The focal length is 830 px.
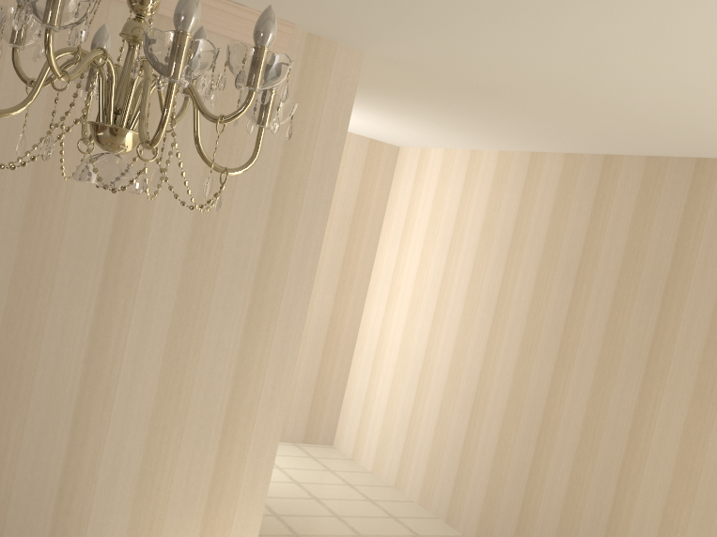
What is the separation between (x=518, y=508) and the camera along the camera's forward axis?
4968 mm

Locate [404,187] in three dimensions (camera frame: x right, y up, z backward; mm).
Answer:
(362, 639, -6576)

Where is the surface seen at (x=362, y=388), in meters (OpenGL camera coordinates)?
(0.03, -0.95, -6.60)

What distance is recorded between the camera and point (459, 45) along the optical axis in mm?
3129

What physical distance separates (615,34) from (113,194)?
186cm

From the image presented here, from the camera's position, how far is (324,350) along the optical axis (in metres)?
6.65

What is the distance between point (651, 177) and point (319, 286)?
9.24 feet

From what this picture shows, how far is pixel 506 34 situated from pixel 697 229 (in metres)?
1.96

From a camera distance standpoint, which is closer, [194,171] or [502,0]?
[502,0]

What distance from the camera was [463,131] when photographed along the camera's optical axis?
17.1ft

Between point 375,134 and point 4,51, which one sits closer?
point 4,51

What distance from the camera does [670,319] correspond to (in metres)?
4.30

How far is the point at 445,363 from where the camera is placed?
227 inches

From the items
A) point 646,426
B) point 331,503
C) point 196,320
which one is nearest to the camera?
point 196,320

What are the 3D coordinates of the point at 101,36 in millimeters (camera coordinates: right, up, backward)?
(-447, 405, -1450)

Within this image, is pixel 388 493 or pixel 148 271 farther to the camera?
pixel 388 493

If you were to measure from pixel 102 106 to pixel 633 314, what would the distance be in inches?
149

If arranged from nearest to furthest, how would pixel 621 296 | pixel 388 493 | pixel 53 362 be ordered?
pixel 53 362
pixel 621 296
pixel 388 493

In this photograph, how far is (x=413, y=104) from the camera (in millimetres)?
4621

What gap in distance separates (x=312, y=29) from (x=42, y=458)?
1989 millimetres

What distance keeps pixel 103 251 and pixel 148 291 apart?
0.24 metres

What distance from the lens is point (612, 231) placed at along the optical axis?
4.73 m

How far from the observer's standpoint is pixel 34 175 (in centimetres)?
299
